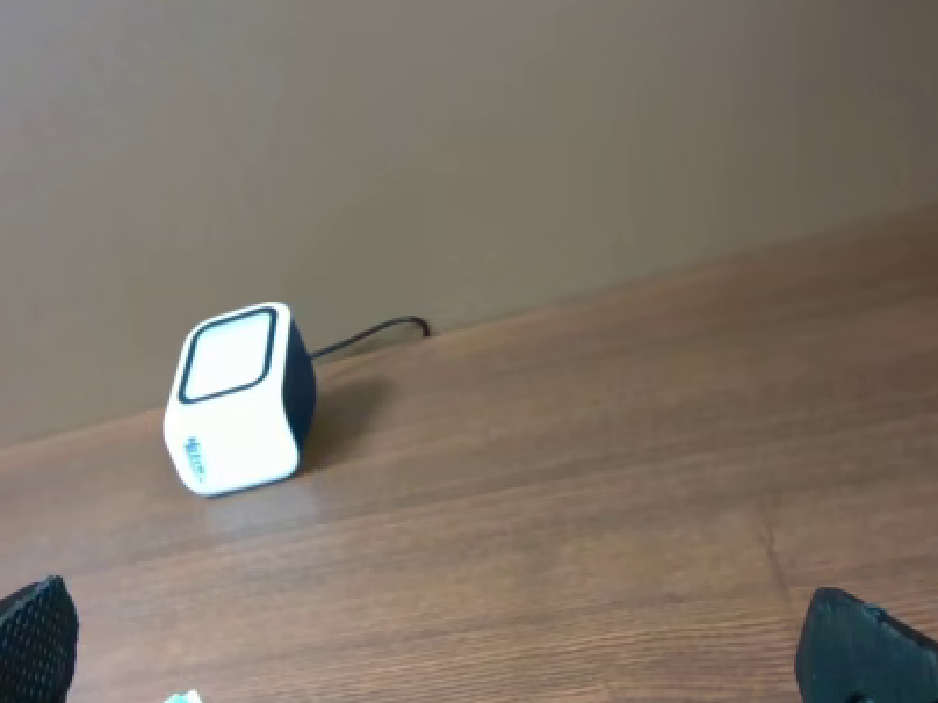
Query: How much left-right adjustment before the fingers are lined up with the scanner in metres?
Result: I'd say 0.133 metres to the left.
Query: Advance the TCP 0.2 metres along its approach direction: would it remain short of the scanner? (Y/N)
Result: Y
